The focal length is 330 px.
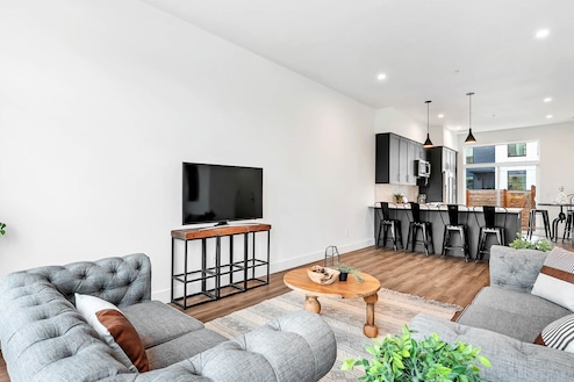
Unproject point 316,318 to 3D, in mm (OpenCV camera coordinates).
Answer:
(119, 542, 1396)

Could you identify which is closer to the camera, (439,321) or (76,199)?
(439,321)

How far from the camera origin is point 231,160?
13.9ft

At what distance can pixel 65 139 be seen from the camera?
2.72 m

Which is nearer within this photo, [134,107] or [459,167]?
[134,107]

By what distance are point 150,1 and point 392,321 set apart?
159 inches

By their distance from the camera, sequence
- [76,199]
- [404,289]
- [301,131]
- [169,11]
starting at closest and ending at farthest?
[76,199] → [169,11] → [404,289] → [301,131]

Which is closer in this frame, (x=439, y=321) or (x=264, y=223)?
(x=439, y=321)

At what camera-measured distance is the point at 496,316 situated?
223 centimetres

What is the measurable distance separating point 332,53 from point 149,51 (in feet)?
8.23

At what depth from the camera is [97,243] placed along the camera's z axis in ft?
9.62

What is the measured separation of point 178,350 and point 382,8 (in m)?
3.68

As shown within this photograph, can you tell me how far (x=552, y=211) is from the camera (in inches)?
387

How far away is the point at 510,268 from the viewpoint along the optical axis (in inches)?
113

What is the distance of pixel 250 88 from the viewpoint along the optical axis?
14.8 ft

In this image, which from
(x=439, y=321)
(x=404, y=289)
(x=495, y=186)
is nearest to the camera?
(x=439, y=321)

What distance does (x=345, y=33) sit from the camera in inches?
159

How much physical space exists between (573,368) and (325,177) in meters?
4.98

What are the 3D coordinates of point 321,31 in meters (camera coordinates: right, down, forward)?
(0.40, -1.94, 4.01)

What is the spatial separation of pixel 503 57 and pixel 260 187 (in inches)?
154

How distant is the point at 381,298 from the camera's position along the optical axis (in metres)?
3.86

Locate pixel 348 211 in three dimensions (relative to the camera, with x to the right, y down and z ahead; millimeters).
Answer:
(1190, 419, 6646)

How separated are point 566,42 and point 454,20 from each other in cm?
178
